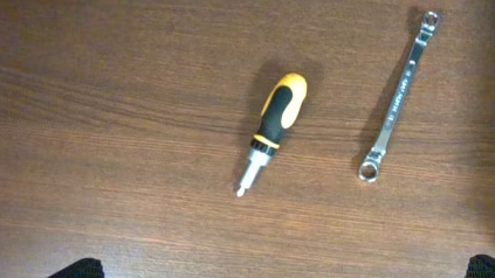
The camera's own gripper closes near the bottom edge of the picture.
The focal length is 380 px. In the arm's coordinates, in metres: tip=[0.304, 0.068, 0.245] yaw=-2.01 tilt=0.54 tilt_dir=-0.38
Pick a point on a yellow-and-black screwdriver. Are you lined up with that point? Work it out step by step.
Yellow-and-black screwdriver: at (284, 99)
Going straight down, the gripper lands at: (297, 204)
Offset right in the picture ≈ -0.011 m
Offset up in the picture ≈ 0.091 m
Picture right, in the arm's axes = (cos(yaw), sin(yaw)) = (cos(-2.01), sin(-2.01)) = (-0.425, -0.905)
Picture up, in the arm's axes = (-sin(yaw), cos(yaw)) = (0.905, -0.425)
Move = offset right × picture right + offset up × picture up = -0.011 × (-0.425, -0.905) + 0.091 × (0.905, -0.425) = (0.087, -0.029) m
New position = tip + move = (0.304, 0.068) + (0.087, -0.029) = (0.391, 0.039) m
Distance to move = √(0.087² + (-0.029)²) = 0.092 m
Lined up (within 0.02 m)? 0.092 ≥ 0.02, so no
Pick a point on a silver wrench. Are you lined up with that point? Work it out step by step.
Silver wrench: at (371, 165)
Going straight down, the gripper lands at: (297, 204)
Offset right in the picture ≈ 0.068 m
Offset up in the picture ≈ 0.036 m
Picture right, in the arm's axes = (cos(yaw), sin(yaw)) = (cos(-2.01), sin(-2.01)) = (-0.425, -0.905)
Picture up, in the arm's axes = (-sin(yaw), cos(yaw)) = (0.905, -0.425)
Move = offset right × picture right + offset up × picture up = 0.068 × (-0.425, -0.905) + 0.036 × (0.905, -0.425) = (0.004, -0.077) m
New position = tip + move = (0.304, 0.068) + (0.004, -0.077) = (0.308, -0.009) m
Distance to move = √(0.004² + (-0.077)²) = 0.077 m
Lined up (within 0.02 m)? 0.077 ≥ 0.02, so no
